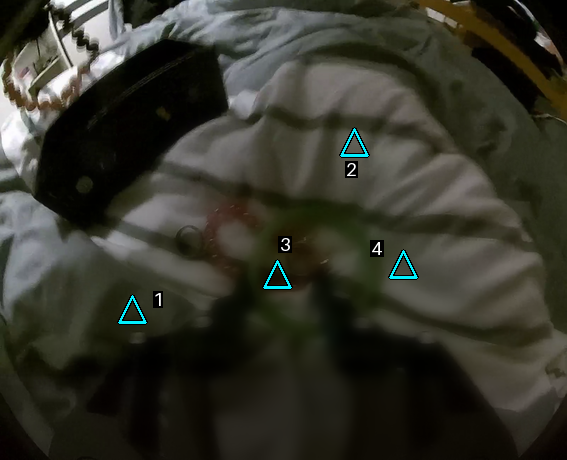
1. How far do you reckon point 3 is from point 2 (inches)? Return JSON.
{"answer_in": 3.2}
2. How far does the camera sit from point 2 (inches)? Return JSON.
{"answer_in": 4.1}
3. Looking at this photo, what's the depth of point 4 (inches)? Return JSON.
{"answer_in": 3.7}
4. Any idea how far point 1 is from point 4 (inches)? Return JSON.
{"answer_in": 5.3}
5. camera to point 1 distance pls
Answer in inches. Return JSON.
{"answer_in": 3.4}
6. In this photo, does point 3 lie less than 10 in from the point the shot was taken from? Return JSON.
{"answer": true}
